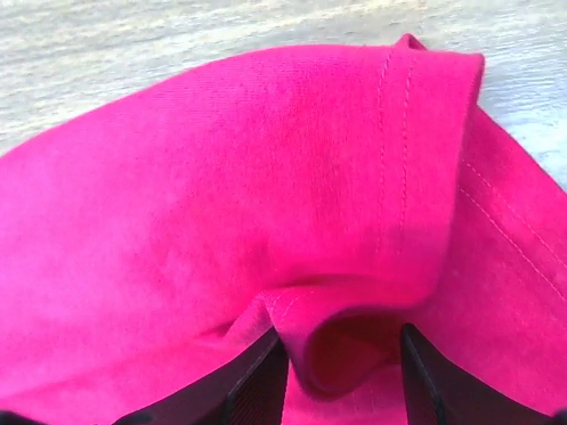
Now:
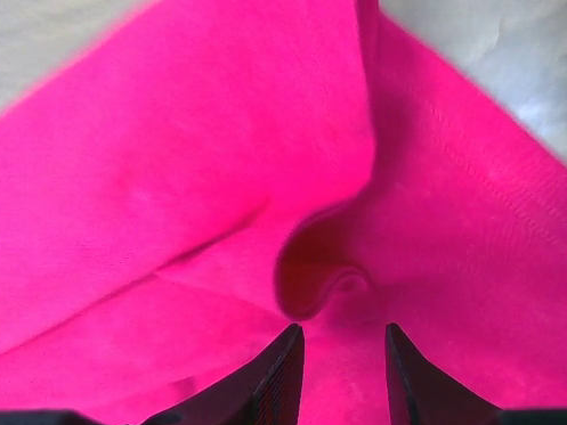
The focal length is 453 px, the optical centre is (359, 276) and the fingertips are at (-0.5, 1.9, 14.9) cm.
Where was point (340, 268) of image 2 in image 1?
[387, 352]
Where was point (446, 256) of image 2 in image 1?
[501, 354]
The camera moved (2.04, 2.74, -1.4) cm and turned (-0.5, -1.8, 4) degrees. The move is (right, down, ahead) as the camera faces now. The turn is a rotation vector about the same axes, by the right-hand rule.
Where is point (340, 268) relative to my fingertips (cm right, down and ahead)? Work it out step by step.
Match in image 1: (387, 352)
Lens distortion: small
Without the rotation = (387, 352) rotated by (0.5, 1.8, -4) degrees = (406, 346)
Shift in y = 346 - 268 = 78 px
Pixels from centre = 346 - 276 = 70 px
Depth = (focal length × move down - pixels from centre × move ahead) / shift = (453 × 2.74 - 70 × (-1.4)) / 78 = (1241.22 - (-98)) / 78 = 1339.22 / 78 = 17.2 cm
Right of the camera = (x - centre x) × depth / focal length = (340 - 359) × 17.2 / 453 = -0.7 cm
Down from the camera = (y - centre y) × depth / focal length = (268 - 276) × 17.2 / 453 = -0.3 cm
Offset = (right, down, depth) - fingertips = (-0.7, -0.3, 17.2) - (-0.5, 1.9, 14.9) = (-0.2, -2.2, 2.3) cm
Between the fingers? no
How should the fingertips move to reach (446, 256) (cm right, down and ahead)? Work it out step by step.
Match in image 1: (501, 354)
Lens distortion: small
Without the rotation = (501, 354) rotated by (0.5, 1.8, -4) degrees = (522, 340)
Shift in y = 340 - 256 = 84 px
Pixels from centre = 340 - 276 = 64 px
Depth = (focal length × move down - pixels from centre × move ahead) / shift = (453 × 2.74 - 64 × (-1.4)) / 84 = (1241.22 - (-89.6)) / 84 = 1330.82 / 84 = 15.8 cm
Right of the camera = (x - centre x) × depth / focal length = (446 - 359) × 15.8 / 453 = 3.0 cm
Down from the camera = (y - centre y) × depth / focal length = (256 - 276) × 15.8 / 453 = -0.7 cm
Offset = (right, down, depth) - fingertips = (3.0, -0.7, 15.8) - (-0.5, 1.9, 14.9) = (3.5, -2.6, 0.9) cm
Between the fingers? no
